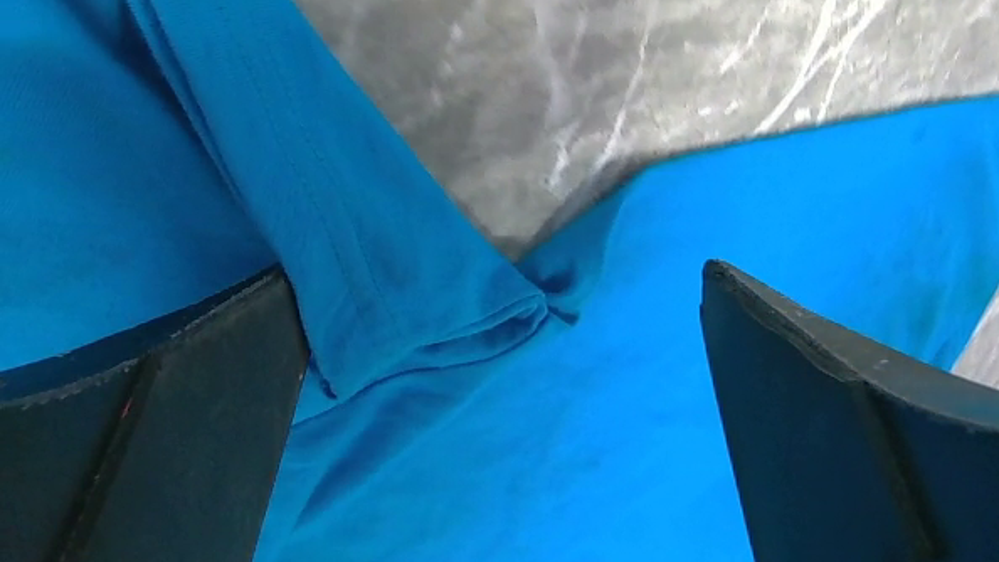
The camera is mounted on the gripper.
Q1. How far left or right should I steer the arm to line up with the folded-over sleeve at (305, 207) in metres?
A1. 0.044 metres left or so.

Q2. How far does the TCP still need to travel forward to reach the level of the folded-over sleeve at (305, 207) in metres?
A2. Looks like 0.006 metres.

